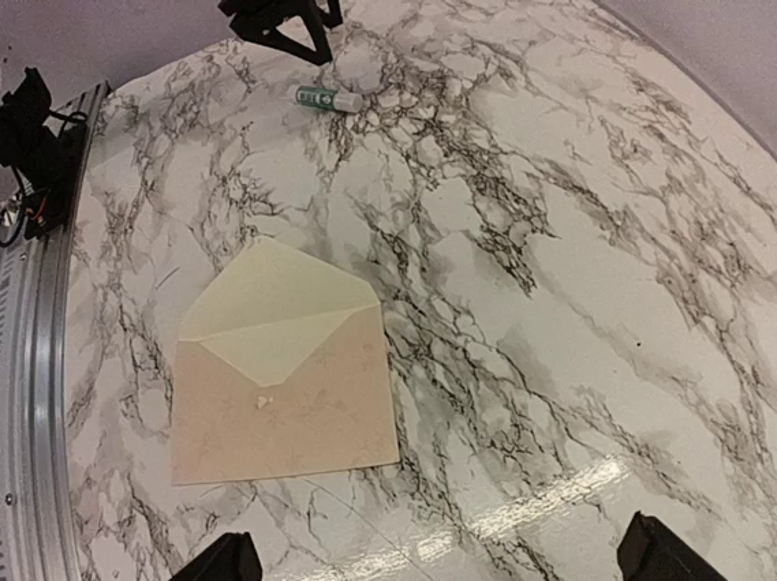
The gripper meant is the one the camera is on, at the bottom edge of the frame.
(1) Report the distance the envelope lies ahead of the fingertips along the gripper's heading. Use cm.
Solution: roughly 19 cm
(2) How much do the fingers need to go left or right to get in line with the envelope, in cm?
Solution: left by 9 cm
